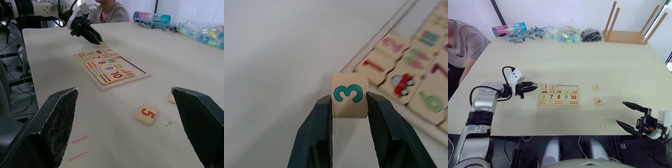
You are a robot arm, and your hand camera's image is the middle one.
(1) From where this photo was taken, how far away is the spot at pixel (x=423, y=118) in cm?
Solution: 11.5 cm
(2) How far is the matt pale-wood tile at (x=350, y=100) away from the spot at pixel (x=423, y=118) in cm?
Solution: 6.9 cm
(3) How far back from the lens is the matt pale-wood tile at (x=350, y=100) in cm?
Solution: 9.6 cm
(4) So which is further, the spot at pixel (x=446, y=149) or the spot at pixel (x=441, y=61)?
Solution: the spot at pixel (x=441, y=61)
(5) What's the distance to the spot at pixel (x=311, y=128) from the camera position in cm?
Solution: 6.5 cm
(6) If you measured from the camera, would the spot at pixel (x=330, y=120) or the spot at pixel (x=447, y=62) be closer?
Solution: the spot at pixel (x=330, y=120)
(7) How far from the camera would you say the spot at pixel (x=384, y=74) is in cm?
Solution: 13.5 cm
